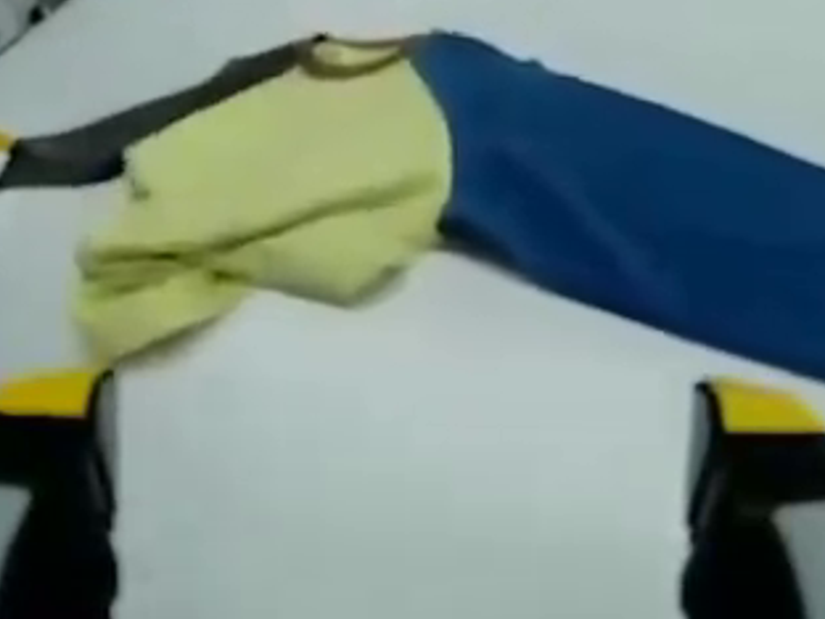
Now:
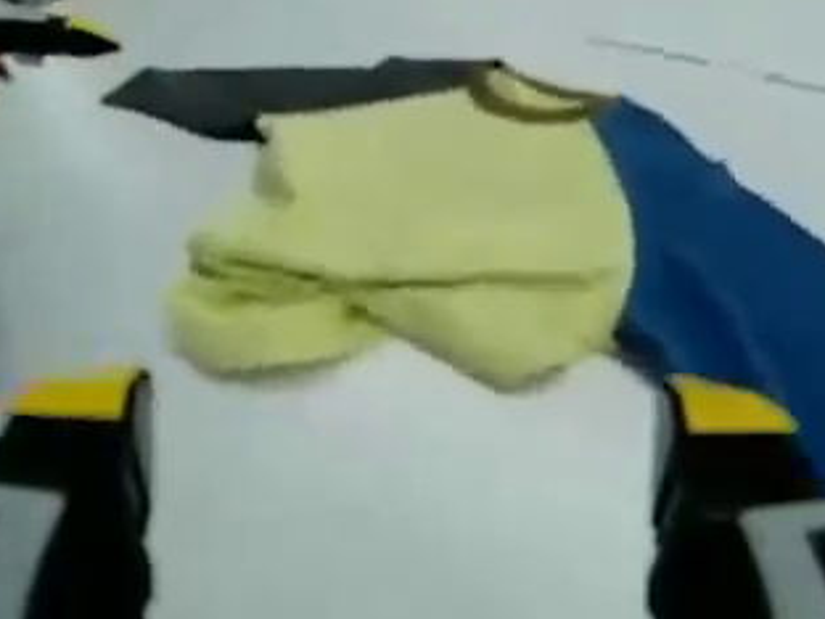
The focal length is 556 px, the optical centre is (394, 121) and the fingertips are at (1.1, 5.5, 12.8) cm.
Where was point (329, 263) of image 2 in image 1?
[181, 238]
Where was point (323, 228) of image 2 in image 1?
[176, 213]
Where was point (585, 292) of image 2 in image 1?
[410, 201]
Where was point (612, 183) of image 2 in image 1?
[430, 105]
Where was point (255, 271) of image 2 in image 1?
[123, 263]
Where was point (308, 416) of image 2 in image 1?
[193, 374]
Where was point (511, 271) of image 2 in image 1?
[341, 201]
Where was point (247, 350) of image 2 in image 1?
[135, 333]
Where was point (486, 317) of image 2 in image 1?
[325, 247]
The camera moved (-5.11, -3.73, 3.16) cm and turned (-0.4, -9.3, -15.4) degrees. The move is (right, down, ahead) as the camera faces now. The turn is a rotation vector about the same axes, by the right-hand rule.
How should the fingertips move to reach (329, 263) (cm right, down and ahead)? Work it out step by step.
Same point in image 1: (181, 238)
Lens distortion: significant, but it mostly cancels in the depth
Without the rotation = (181, 238) rotated by (0.4, 9.3, 15.4) degrees = (257, 182)
Parallax in y = 182 - 263 = -81 px
Pixels from centre = 182 - 121 = 61 px
Depth = (focal length · move down - pixels from centre · move ahead) / parallax = (556 · (-3.73) - 61 · 3.16) / (-81) = (-2073.88 - 192.76) / (-81) = -2266.64 / (-81) = 28.0 cm
Right of the camera ≈ -3.4 cm
Down from the camera ≈ 7.3 cm
Offset = (right, down, depth) - fingertips = (-3.4, 7.3, 28.0) - (1.1, 5.5, 12.8) = (-4.5, 1.8, 15.2) cm
Between the fingers? no
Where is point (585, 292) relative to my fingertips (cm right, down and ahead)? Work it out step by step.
Same point in image 1: (410, 201)
Lens distortion: too large to triangulate
Depth ≈ 25.5 cm
Right of the camera ≈ 9.5 cm
Down from the camera ≈ 8.5 cm
Offset = (right, down, depth) - fingertips = (9.5, 8.5, 25.5) - (1.1, 5.5, 12.8) = (8.4, 3.0, 12.7) cm
Between the fingers? no
